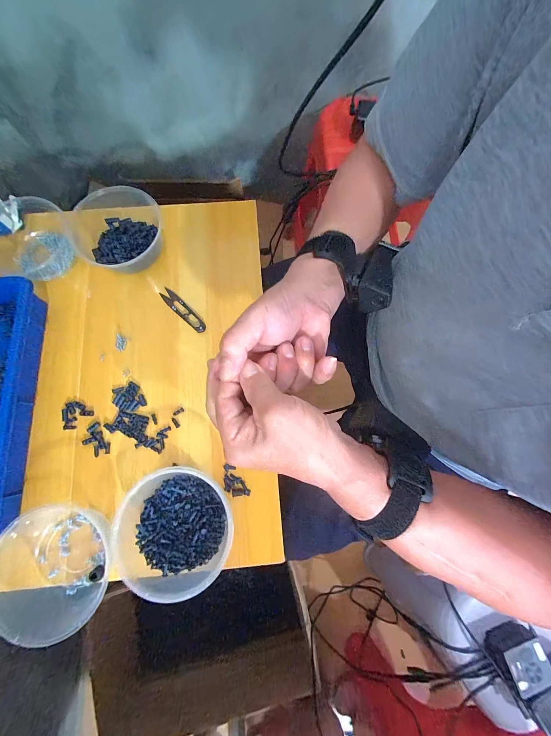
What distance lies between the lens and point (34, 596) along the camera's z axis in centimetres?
34.6

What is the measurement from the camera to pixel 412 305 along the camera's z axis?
269 millimetres

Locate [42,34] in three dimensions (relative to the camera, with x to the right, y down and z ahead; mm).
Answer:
(-401, -574, 463)

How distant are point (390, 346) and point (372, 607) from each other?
2.998ft

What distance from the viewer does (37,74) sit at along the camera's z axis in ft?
1.745

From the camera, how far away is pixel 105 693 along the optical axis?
610 mm

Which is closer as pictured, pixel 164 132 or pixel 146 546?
pixel 146 546

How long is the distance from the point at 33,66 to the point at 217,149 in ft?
1.329

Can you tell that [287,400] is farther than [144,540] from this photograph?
No

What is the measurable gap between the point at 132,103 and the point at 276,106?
1.165 ft

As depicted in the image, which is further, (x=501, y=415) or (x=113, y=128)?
(x=113, y=128)

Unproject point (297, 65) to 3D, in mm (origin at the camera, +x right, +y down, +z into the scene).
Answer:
(50, -691, 614)

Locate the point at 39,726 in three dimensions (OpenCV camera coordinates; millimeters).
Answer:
(-608, 924, 694)

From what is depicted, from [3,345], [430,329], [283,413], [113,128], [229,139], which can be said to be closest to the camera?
[283,413]

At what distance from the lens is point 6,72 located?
0.518m

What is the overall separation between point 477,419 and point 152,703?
930 mm

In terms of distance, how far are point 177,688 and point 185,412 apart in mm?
737

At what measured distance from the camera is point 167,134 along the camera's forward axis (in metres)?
0.736

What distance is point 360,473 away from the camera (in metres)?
0.194

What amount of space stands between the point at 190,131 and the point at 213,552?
977 millimetres

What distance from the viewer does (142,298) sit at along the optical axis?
17.26 inches

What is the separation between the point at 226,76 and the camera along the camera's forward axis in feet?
1.955

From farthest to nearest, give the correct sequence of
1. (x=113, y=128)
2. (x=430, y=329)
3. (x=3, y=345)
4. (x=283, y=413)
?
(x=113, y=128), (x=3, y=345), (x=430, y=329), (x=283, y=413)
